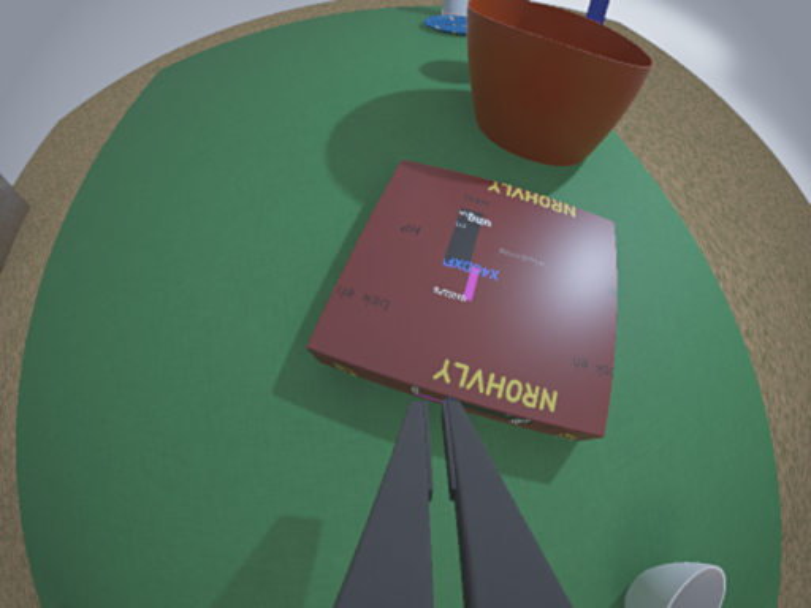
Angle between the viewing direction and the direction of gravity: 26°
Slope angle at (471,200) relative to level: 0°
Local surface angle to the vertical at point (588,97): 7°
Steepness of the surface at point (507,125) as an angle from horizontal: 77°
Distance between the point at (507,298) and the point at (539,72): 17 cm
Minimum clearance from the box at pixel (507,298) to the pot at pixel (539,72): 7 cm
